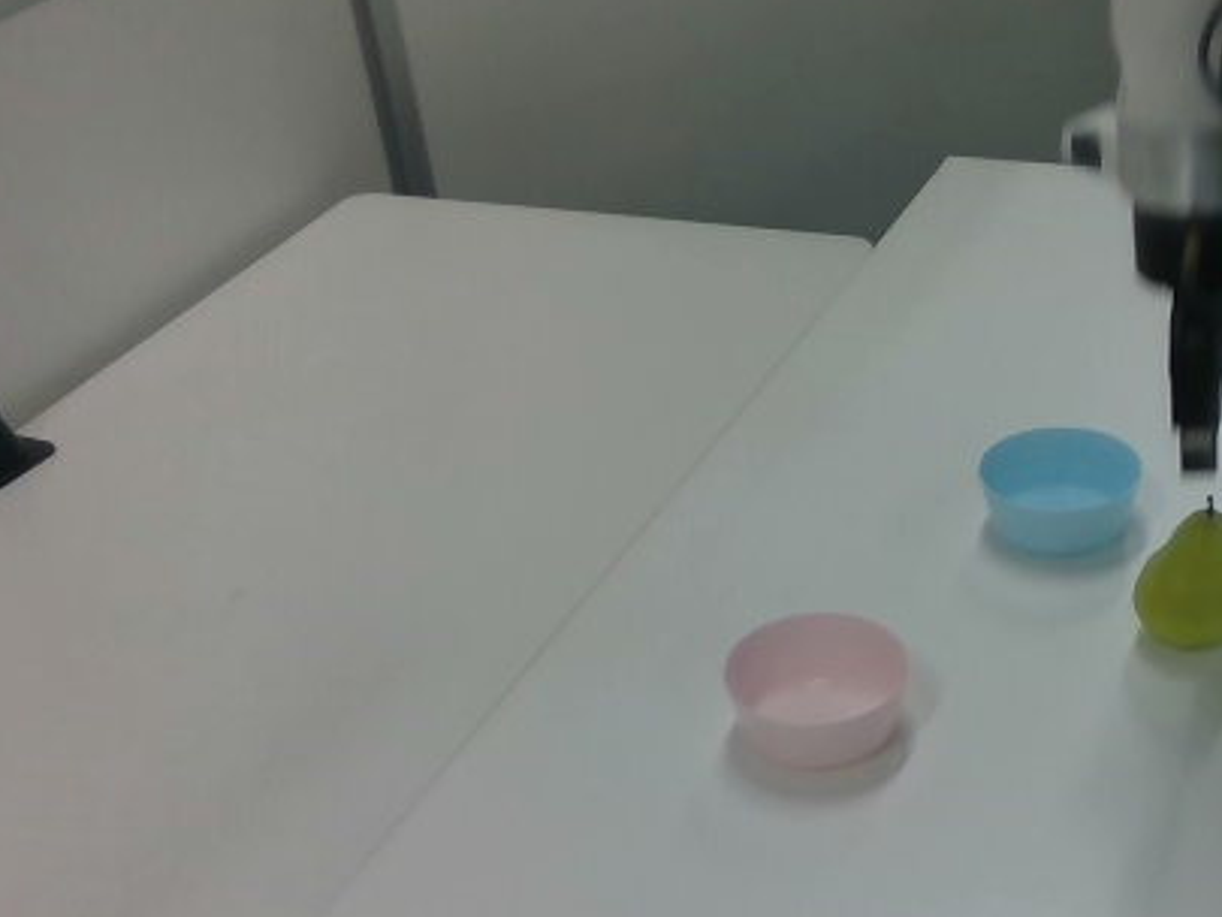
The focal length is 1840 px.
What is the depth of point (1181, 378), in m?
1.048
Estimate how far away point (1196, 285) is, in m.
1.047
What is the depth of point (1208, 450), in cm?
108.8
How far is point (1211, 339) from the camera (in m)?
1.033
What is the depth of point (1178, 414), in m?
1.059
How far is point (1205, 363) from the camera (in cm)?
104.0
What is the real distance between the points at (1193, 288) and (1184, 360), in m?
0.043
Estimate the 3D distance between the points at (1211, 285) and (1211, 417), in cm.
7.5
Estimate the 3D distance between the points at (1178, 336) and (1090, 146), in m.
0.127
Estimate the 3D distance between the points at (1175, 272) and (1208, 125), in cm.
9.1
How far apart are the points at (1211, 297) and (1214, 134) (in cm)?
9.8
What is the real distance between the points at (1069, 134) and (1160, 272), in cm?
10.3
